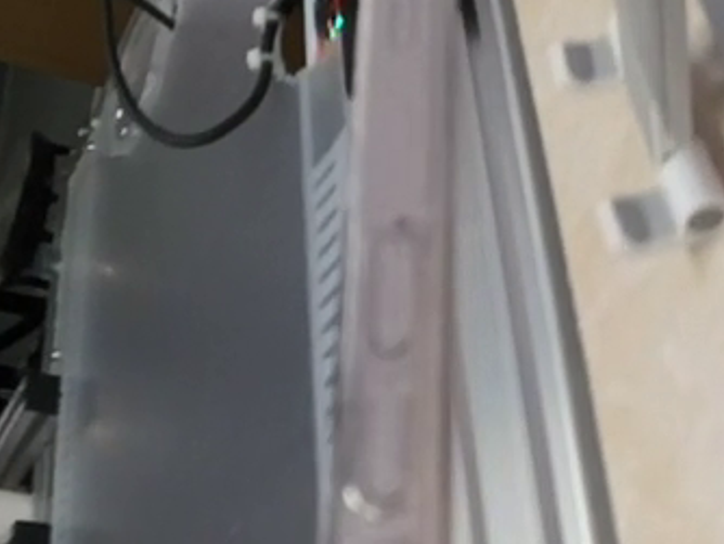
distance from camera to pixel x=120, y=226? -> 713mm
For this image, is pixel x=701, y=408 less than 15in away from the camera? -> Yes
